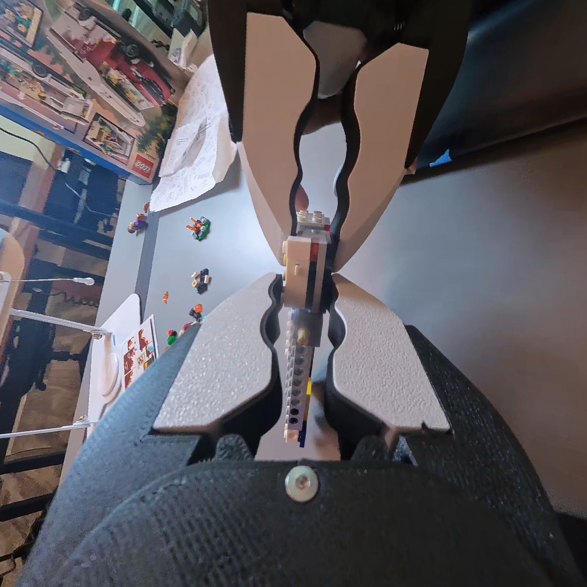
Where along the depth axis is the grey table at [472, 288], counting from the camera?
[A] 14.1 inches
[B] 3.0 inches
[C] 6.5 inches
[C] 6.5 inches
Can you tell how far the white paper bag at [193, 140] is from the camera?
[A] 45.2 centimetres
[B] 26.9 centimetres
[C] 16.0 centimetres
[A] 45.2 centimetres
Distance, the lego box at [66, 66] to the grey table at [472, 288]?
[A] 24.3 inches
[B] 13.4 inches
[A] 24.3 inches
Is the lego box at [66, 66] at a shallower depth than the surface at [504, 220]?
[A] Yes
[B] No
[B] No
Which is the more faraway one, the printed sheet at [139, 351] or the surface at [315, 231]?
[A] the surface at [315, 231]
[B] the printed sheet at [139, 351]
[B] the printed sheet at [139, 351]
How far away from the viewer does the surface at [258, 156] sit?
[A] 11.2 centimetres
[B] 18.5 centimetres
[A] 11.2 centimetres
